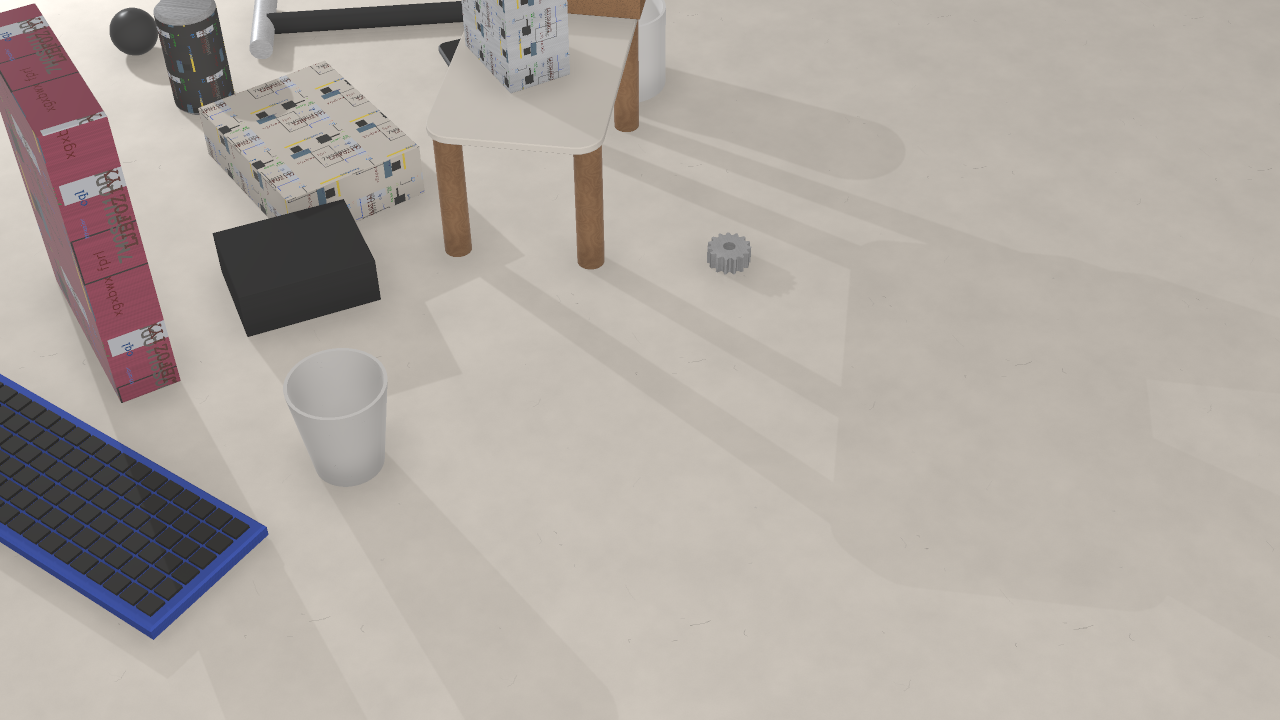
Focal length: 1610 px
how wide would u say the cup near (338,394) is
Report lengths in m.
0.08m.
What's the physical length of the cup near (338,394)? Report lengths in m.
0.12m.
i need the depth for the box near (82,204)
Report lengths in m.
1.31m.
